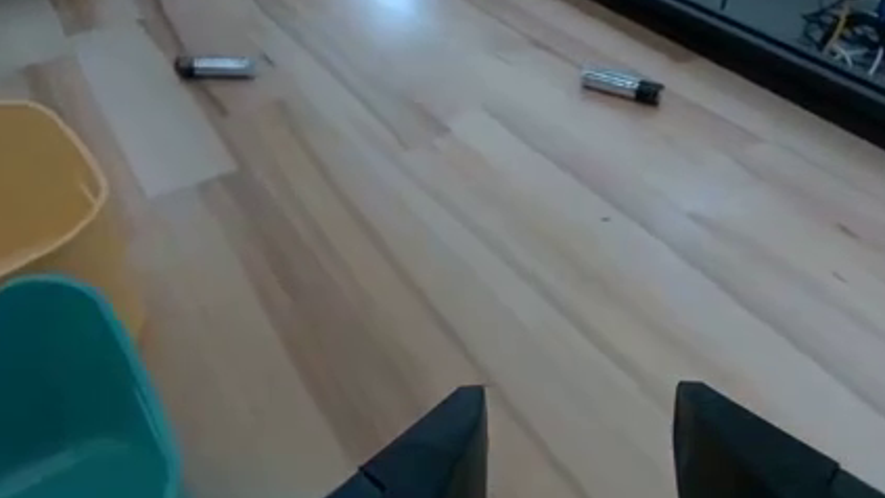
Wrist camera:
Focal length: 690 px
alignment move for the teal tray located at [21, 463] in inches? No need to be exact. 6 to the left, 2 down
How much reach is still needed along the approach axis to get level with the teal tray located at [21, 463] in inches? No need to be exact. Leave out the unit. 3
